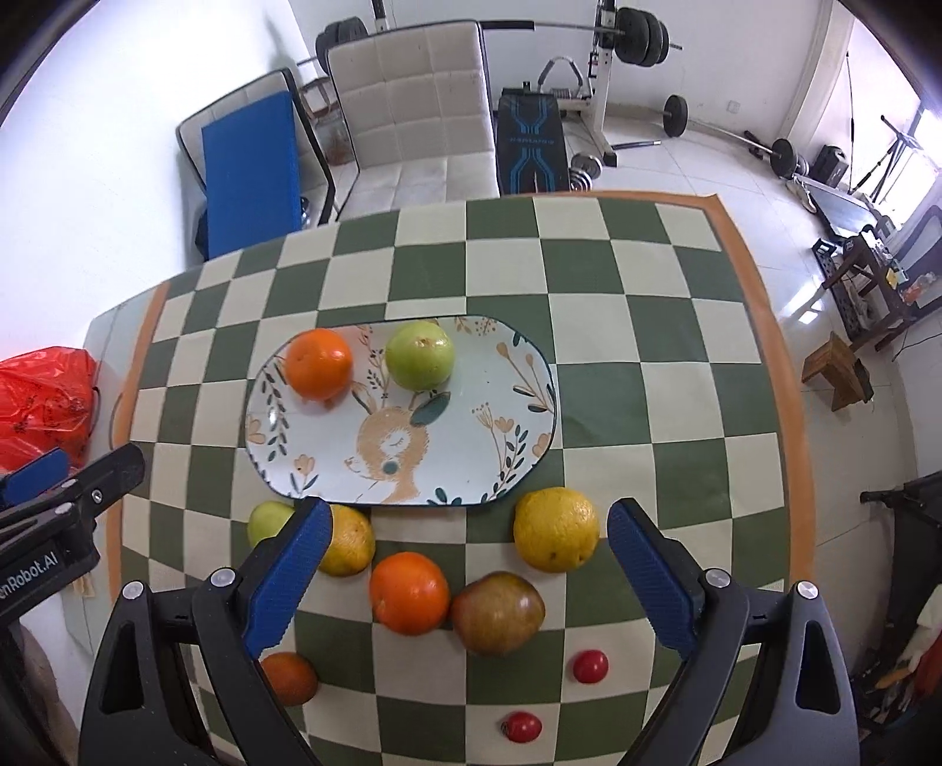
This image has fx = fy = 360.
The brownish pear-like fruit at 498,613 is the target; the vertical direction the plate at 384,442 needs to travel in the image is down.
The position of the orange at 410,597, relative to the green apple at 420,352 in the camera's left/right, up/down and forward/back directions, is 0.4 cm to the left, 16.4 cm down and 4.3 cm back.
